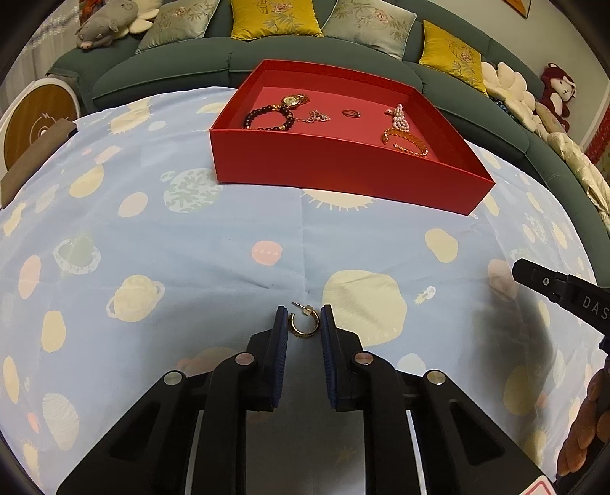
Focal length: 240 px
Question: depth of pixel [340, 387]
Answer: 6.7 cm

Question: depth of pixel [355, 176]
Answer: 16.7 cm

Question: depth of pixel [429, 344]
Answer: 12.7 cm

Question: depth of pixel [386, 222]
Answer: 17.3 cm

